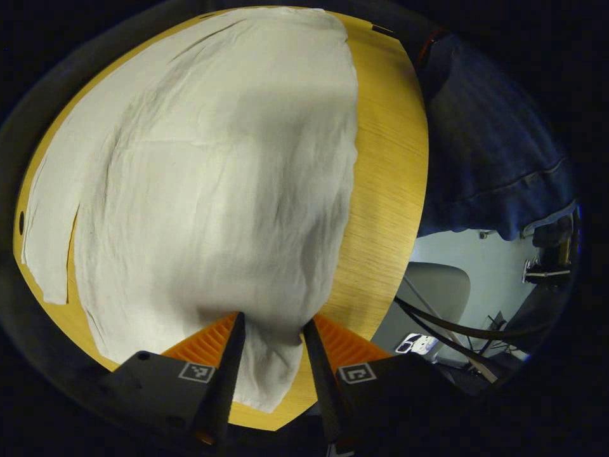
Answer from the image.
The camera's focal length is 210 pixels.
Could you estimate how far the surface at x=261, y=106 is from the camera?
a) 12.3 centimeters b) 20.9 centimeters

a) 12.3 centimeters

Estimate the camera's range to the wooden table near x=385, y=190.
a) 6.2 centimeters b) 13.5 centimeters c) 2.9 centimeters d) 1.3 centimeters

b) 13.5 centimeters

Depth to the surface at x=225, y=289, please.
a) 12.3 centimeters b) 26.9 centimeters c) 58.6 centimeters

a) 12.3 centimeters

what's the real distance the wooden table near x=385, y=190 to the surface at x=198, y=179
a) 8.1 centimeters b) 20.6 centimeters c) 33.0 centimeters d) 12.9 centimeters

d) 12.9 centimeters

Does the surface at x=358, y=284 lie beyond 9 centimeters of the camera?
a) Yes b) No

a) Yes

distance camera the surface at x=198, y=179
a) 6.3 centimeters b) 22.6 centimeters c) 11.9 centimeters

c) 11.9 centimeters

